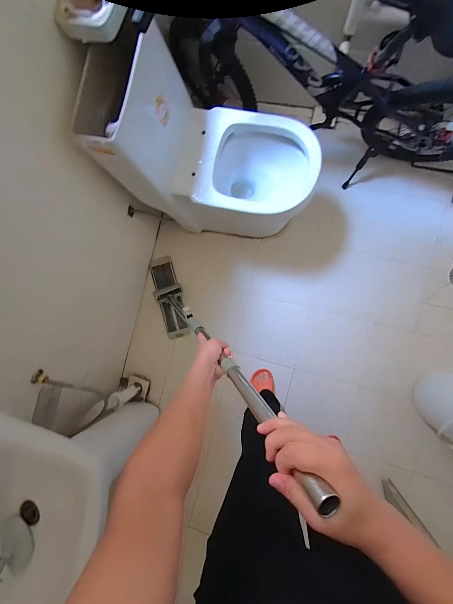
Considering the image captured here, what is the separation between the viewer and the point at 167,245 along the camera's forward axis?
128.8 centimetres

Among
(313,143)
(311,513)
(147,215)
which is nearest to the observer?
(311,513)

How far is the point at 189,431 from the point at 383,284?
1.151m

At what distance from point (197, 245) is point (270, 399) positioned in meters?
0.823

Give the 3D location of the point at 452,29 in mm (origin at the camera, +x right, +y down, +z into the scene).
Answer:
(489, -590, 547)

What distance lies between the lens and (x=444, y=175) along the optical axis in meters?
1.161

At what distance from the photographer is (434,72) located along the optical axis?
88.4 centimetres

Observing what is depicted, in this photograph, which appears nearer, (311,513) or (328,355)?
(311,513)

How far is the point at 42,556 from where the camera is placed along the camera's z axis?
0.623 m

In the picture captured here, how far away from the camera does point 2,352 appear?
0.676 metres

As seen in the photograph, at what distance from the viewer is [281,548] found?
1.516ft

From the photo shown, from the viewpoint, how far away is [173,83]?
0.792 meters

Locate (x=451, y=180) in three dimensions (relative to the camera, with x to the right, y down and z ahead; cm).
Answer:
(102.6, -55.3, 115.3)

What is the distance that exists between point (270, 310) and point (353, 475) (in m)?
1.009

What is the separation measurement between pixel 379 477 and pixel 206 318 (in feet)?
3.534

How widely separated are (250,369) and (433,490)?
93.1 centimetres

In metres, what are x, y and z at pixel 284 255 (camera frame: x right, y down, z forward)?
(0.282, -0.226, 1.222)

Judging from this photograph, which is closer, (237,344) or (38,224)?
(38,224)

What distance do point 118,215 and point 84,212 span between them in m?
0.139

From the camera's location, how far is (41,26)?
0.593 meters

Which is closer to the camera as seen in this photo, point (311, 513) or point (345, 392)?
point (311, 513)

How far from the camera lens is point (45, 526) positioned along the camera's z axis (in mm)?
649

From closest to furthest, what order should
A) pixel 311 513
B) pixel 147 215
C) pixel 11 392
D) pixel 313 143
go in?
pixel 311 513 → pixel 11 392 → pixel 313 143 → pixel 147 215
